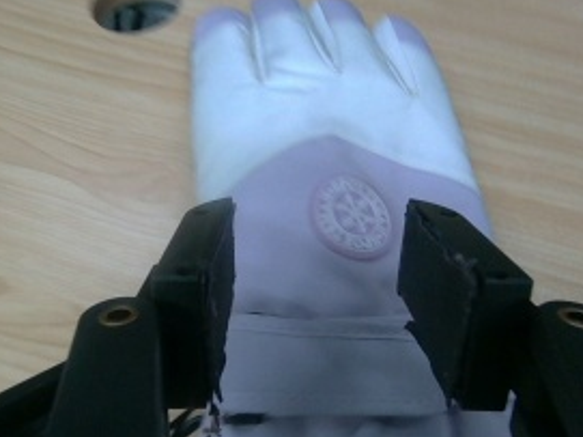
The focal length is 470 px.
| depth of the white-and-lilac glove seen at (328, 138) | 16.6 cm |
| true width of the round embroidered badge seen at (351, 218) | 2.5 cm |
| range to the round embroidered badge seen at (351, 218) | 14.8 cm |
